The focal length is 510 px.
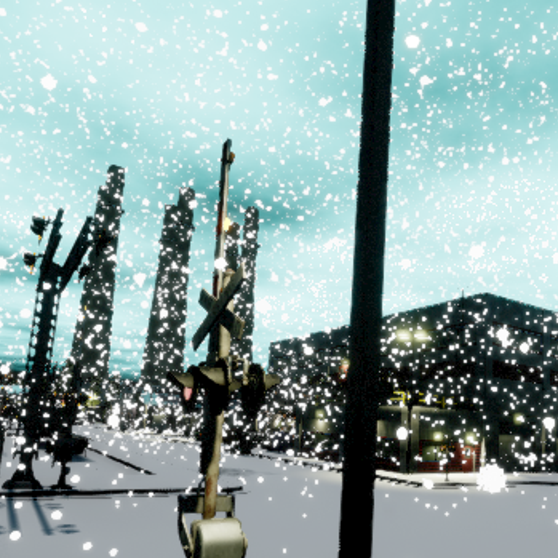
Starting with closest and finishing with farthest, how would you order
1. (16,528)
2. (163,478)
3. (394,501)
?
(16,528)
(394,501)
(163,478)

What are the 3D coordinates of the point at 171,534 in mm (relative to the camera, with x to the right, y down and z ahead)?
(-3031, 7408, 14260)

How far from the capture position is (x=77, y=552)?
1213 cm

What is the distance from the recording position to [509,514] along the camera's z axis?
19847mm

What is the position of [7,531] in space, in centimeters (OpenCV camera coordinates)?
(-735, 700, 1412)

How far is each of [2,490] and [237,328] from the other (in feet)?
59.2

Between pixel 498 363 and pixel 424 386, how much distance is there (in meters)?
7.53

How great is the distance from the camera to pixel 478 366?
40.3m

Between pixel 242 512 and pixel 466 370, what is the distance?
2942 centimetres

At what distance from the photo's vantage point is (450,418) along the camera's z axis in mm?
37265

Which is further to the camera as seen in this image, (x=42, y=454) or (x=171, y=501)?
(x=42, y=454)

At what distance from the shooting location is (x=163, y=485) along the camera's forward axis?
2298 centimetres

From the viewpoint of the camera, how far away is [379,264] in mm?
3938

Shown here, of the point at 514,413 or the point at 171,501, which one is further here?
the point at 514,413

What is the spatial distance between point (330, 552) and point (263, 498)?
32.2 feet

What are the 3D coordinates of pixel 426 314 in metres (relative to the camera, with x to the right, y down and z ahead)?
(14.33, 3.58, 47.88)

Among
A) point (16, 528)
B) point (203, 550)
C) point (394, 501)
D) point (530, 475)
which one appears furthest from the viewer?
point (530, 475)

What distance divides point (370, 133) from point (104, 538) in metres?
13.7

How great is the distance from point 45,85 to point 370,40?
118 inches

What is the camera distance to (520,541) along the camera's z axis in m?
14.6

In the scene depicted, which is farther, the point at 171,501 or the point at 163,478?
the point at 163,478

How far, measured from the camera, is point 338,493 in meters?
24.5

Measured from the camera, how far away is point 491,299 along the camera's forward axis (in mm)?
41767
